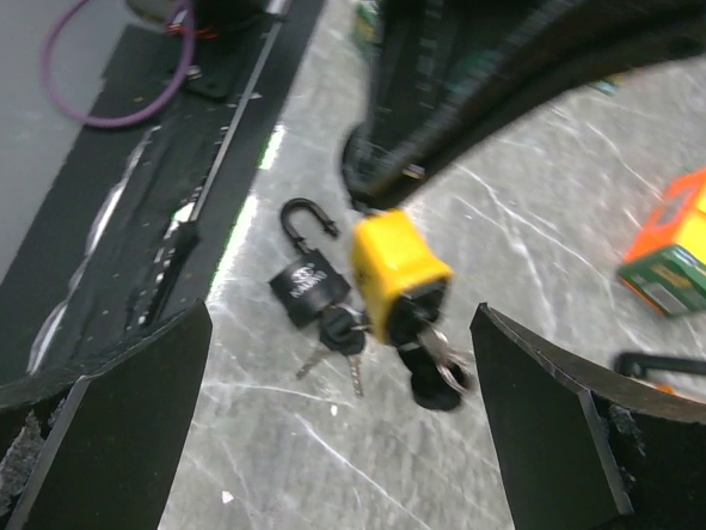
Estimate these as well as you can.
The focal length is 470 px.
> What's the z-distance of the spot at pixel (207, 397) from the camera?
385 mm or so.
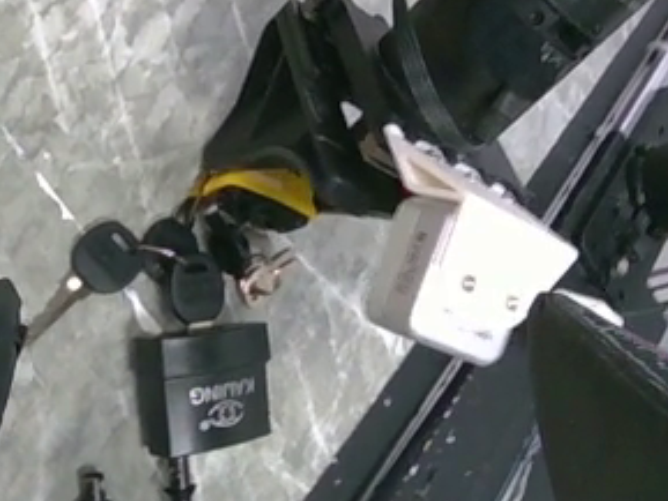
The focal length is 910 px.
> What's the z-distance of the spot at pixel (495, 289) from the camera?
266 mm or so.
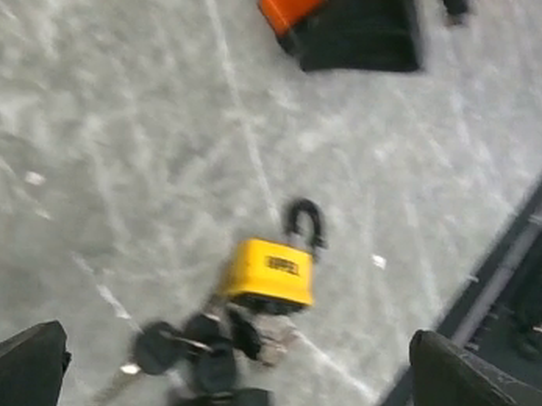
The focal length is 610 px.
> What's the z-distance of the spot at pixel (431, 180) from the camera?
495 mm or so.
